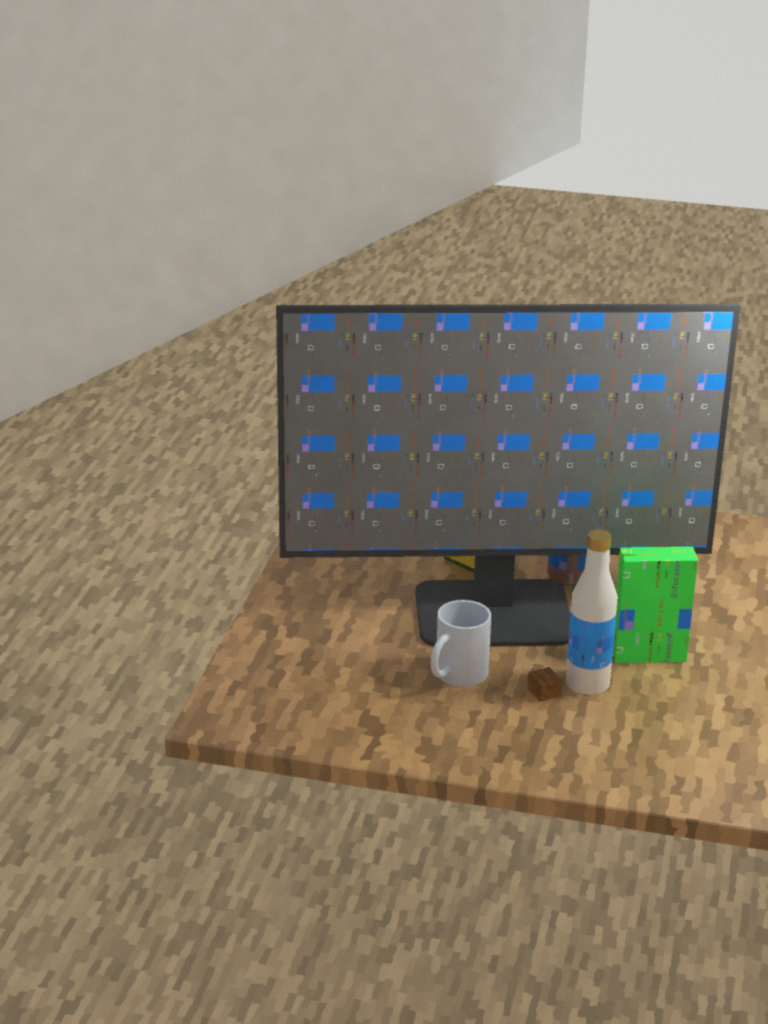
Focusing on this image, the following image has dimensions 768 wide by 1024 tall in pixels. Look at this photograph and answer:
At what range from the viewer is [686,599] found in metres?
2.538

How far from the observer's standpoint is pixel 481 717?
8.086 ft

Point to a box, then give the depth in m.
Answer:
[654, 604], 2.540 m

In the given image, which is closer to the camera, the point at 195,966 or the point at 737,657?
the point at 737,657

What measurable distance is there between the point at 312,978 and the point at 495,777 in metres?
1.132

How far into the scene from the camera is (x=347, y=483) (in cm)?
257.0

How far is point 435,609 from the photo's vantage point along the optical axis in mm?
2681

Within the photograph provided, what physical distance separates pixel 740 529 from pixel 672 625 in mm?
420

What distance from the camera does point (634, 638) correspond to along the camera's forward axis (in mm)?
2565

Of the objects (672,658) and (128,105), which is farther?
(128,105)

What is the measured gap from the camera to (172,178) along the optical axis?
5.579 meters

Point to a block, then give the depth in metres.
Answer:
[544, 684], 2.488 metres

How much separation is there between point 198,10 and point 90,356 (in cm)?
106.3

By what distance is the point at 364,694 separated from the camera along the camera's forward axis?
250.7 centimetres

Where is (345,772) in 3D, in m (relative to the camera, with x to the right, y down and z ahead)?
(-0.049, 0.332, 2.369)

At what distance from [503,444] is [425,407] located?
4.83 inches

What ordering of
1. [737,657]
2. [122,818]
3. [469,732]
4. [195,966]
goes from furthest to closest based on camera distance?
[122,818]
[195,966]
[737,657]
[469,732]

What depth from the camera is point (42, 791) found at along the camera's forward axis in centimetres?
379.2

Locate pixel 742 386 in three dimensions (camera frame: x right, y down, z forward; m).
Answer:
(1.073, -0.376, 5.562)
